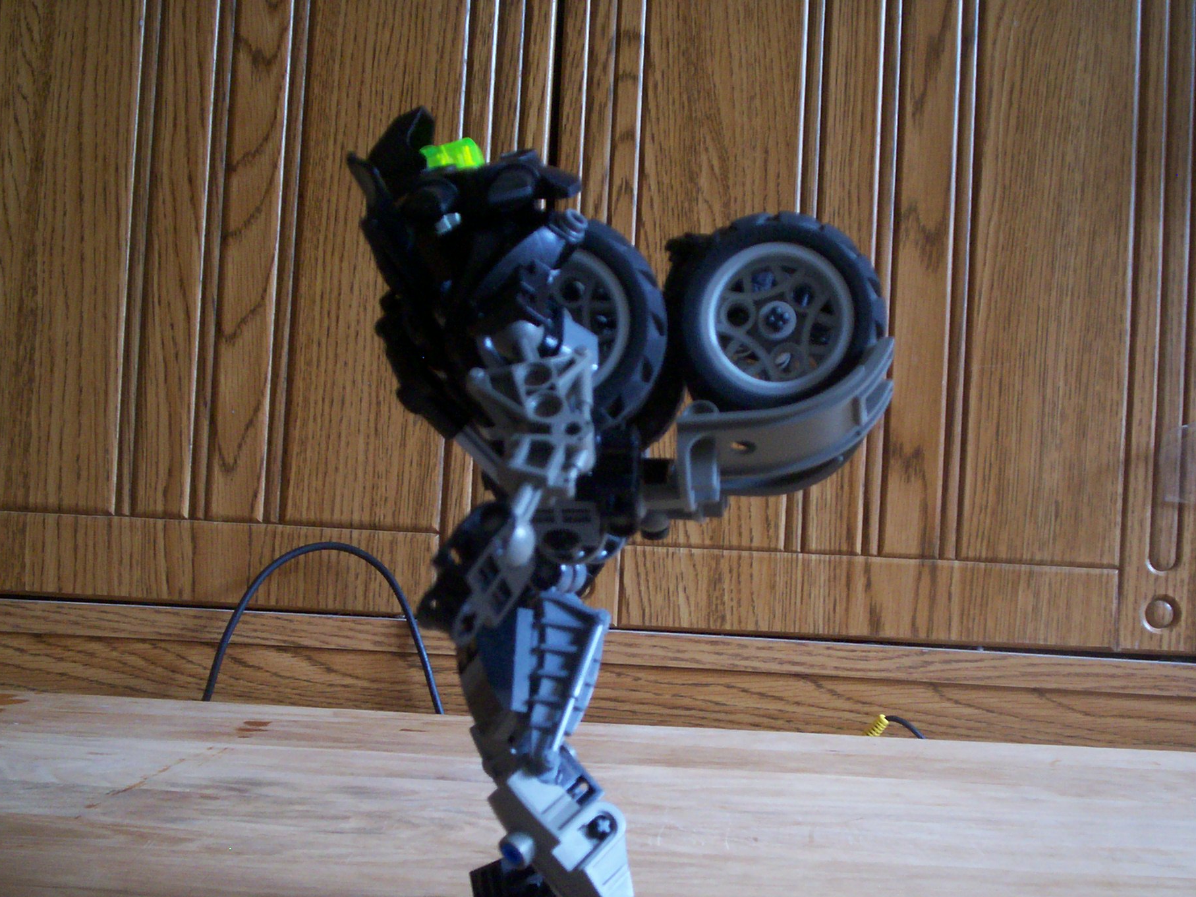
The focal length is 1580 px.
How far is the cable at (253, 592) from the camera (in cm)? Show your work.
Edge pixels: (201, 699), (440, 699)
Actual size ~ 13.5 cm
Size in the image = 440 - 201 = 239 px
Distance from the camera = focal length * actual size / size in the image = 1580 * 13.5 / 239 = 89.2 cm
